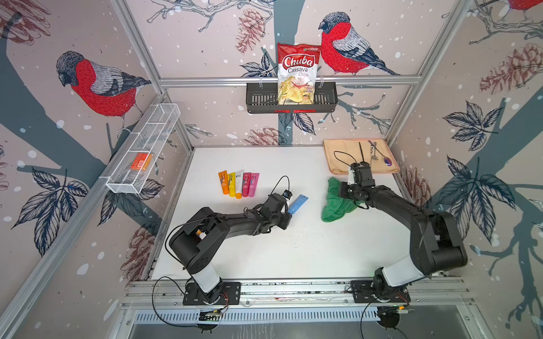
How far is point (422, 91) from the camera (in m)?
0.97
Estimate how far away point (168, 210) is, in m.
1.03
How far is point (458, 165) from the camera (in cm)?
78.4
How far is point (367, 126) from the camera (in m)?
1.21
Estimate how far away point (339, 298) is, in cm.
74.0
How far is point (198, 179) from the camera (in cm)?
108.9
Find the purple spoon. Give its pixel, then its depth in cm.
(388, 162), 113.5 cm
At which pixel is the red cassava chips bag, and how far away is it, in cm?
(297, 68), 86.0 cm
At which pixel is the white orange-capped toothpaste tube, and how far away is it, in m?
(239, 174), 1.087 m
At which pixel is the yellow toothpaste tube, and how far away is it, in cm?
(231, 176), 108.1 cm
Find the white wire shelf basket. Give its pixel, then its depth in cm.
(155, 130), 87.2 cm
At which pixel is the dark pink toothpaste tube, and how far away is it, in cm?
(246, 179), 106.8 cm
